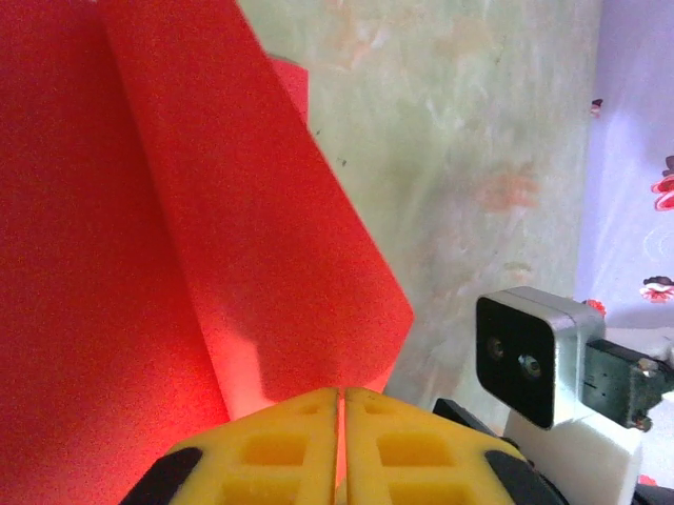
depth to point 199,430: 11.0 cm
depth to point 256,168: 8.3 cm
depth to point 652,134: 54.7 cm
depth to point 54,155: 7.9 cm
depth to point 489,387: 17.0 cm
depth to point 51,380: 8.4 cm
